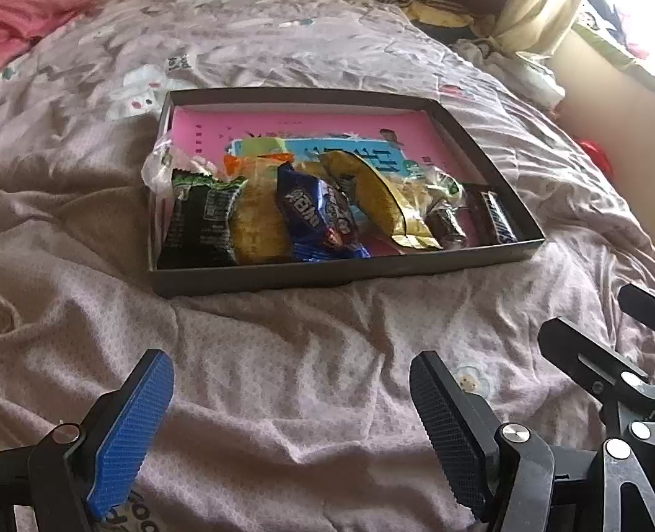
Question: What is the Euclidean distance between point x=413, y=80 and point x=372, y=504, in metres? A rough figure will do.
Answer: About 0.57 m.

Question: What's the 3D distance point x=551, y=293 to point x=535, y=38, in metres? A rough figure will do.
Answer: About 1.67 m.

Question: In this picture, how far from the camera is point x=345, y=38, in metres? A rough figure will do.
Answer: About 0.67 m.

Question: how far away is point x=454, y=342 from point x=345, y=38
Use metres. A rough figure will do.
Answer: About 0.66 m.

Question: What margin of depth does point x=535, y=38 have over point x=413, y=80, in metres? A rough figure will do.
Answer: About 0.79 m.

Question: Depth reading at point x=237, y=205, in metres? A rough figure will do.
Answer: About 0.24 m.

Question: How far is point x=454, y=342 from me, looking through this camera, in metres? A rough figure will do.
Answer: About 0.25 m.

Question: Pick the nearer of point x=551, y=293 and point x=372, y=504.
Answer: Point x=372, y=504.

